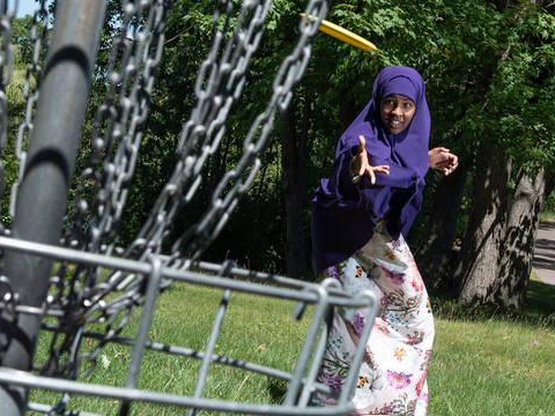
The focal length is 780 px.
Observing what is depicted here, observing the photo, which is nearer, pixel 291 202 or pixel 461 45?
pixel 461 45

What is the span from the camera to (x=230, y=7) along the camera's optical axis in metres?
1.38

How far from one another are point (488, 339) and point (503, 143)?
3.99 meters

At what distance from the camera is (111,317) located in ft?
4.15

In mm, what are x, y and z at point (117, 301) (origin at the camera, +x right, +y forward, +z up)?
(-252, 1228, -146)

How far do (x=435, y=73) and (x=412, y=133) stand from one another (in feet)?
27.5

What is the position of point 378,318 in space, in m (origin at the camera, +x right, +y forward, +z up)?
(0.55, 4.22, -0.60)

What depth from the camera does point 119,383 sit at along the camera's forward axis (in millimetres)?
3856

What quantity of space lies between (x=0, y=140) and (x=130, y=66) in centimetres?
21

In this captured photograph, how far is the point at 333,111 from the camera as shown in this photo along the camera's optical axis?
59.2 ft

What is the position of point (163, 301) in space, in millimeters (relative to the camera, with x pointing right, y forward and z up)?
(-1213, 8309, -992)

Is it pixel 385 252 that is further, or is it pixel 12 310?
pixel 385 252

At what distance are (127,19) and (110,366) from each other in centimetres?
317

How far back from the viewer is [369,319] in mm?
1165

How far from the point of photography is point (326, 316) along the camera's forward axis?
121 centimetres

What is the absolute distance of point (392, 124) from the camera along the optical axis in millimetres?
4172

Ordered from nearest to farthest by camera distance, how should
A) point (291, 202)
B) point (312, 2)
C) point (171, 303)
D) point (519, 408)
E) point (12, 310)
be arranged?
point (12, 310)
point (312, 2)
point (519, 408)
point (171, 303)
point (291, 202)

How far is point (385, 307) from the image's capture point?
422 centimetres

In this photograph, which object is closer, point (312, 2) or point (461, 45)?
point (312, 2)

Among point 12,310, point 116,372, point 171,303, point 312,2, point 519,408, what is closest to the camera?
point 12,310

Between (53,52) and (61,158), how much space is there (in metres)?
0.15

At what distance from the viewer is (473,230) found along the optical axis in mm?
13716

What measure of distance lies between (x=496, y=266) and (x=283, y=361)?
905cm
